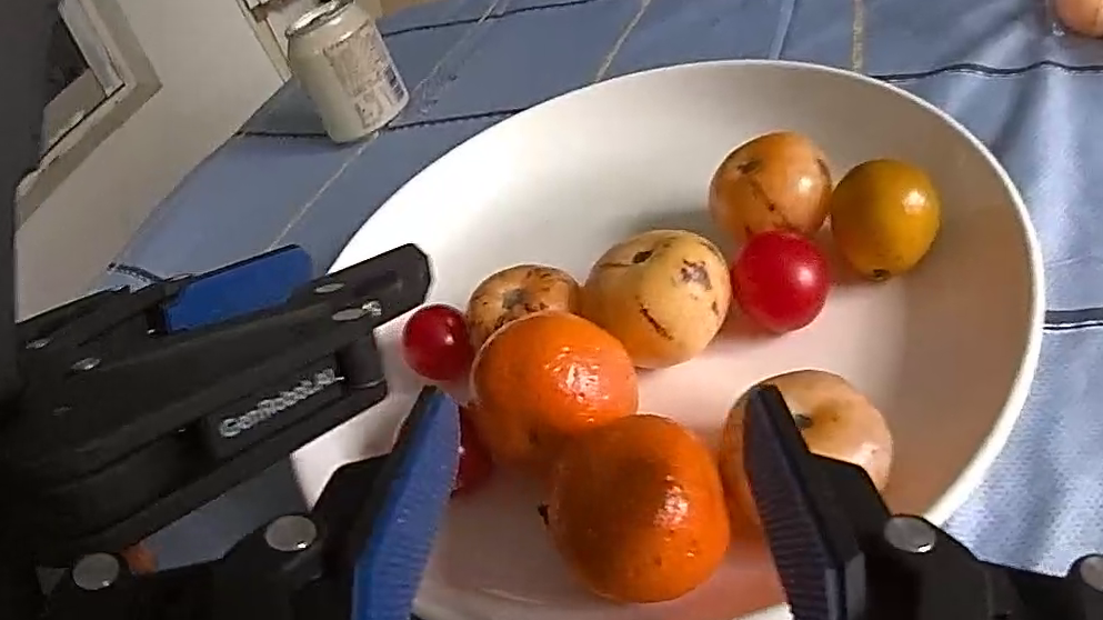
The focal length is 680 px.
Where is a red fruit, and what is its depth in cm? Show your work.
Location: (778, 271)
Endpoints: (737, 259), (824, 303)
Span in the image = sqrt((824 - 737)**2 + (303 - 259)**2) = 97 px
Physical span ~ 3.0 cm
Depth = focal length * physical span / span in the image = 680 * 3.0 / 97 = 21.0 cm
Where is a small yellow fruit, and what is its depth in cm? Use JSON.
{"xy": [883, 207], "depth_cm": 20.0}
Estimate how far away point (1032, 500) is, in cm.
15.0
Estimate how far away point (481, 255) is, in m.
0.292
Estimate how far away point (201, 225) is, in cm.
42.6
